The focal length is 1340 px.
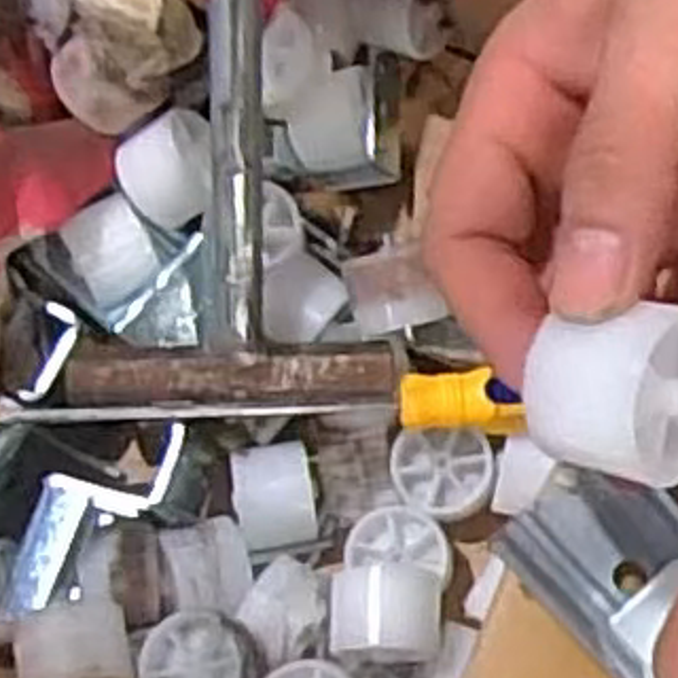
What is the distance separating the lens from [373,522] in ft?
1.497

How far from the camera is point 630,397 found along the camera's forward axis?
0.243 meters

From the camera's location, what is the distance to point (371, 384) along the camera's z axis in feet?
1.449

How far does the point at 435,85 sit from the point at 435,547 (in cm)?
17.4

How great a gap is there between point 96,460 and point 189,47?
15.1 centimetres

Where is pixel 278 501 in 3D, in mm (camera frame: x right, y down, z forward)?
(-20, 55, 453)

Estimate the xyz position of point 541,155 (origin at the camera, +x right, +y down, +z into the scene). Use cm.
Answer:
(4.2, -3.8, 27.9)

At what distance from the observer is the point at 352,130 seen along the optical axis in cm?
47.8

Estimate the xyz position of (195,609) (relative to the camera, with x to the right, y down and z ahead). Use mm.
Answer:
(-45, 86, 428)

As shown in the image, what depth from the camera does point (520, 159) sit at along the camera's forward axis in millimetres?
280

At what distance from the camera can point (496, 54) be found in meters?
0.276

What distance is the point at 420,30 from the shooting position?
0.472m

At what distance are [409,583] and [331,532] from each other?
0.063 m

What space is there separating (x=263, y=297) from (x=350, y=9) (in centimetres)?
10.8

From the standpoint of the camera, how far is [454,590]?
0.453 m

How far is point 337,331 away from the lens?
1.523 feet
